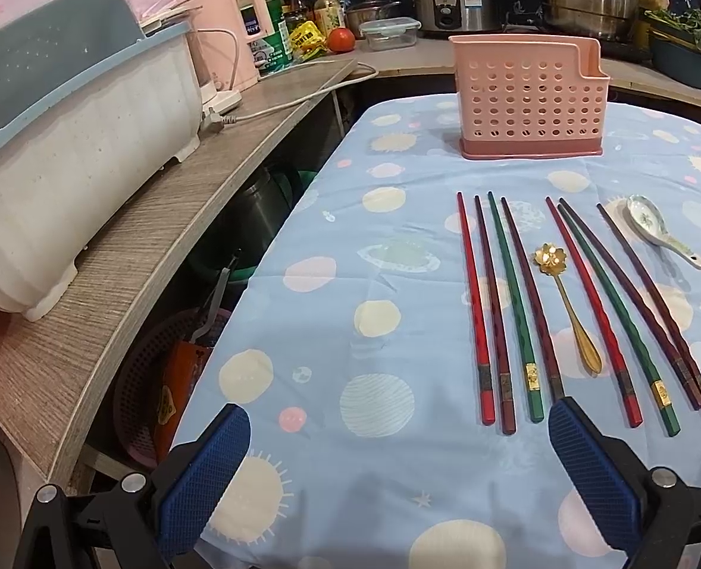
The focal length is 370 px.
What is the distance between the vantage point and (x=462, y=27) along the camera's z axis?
750mm

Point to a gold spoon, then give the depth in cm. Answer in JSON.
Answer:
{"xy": [571, 308], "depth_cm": 23.4}

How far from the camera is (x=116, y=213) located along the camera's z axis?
1.267ft

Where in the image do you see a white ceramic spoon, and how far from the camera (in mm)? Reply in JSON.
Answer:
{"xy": [660, 231], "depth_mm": 252}

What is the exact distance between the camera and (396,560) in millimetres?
155

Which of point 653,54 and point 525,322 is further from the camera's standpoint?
point 653,54

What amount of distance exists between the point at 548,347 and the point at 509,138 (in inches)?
10.71

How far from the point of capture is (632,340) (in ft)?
0.651

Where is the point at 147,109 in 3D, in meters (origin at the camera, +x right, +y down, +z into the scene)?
(-0.240, -0.199, 0.339)

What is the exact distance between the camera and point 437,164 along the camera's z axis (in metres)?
0.408

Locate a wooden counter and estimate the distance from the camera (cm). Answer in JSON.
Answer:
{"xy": [157, 231], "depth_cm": 31.9}

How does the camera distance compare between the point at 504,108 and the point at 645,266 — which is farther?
the point at 504,108

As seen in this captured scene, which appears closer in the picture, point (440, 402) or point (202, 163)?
point (440, 402)

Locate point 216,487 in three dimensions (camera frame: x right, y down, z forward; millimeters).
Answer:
(-39, 56, 86)

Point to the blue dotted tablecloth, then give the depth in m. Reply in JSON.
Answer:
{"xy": [372, 243], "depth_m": 0.334}

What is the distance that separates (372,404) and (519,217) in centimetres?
21.9

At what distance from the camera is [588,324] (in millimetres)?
221

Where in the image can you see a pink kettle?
(229, 47)

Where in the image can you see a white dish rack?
[56, 148]

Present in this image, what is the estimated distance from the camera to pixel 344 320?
280 mm

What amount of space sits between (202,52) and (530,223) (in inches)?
25.79

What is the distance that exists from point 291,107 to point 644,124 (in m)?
0.556

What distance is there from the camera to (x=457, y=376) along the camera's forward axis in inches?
8.85
